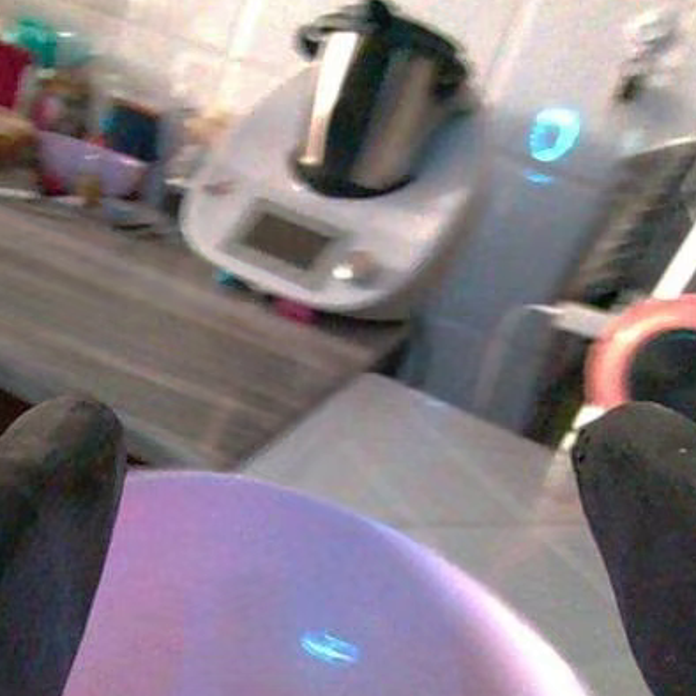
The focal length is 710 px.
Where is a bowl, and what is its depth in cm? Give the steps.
Pixel: (68, 158)
Opposite edges: (38, 155), (139, 184)
Apparent size = √((139 - 38)² + (184 - 155)²) = 105 px
Actual size ≈ 13.3 cm
Distance from the camera = focal length · actual size / apparent size = 710 · 13.3 / 105 = 89.9 cm
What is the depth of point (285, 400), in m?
0.48
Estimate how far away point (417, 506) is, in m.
0.40
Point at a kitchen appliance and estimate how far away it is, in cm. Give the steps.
Pixel: (334, 202)
Opposite edges: (272, 292), (442, 38)
Apparent size = √((442 - 272)² + (292 - 38)²) = 306 px
Actual size ≈ 30.5 cm
Distance from the camera = focal length · actual size / apparent size = 710 · 30.5 / 306 = 70.8 cm
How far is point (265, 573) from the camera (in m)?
0.20
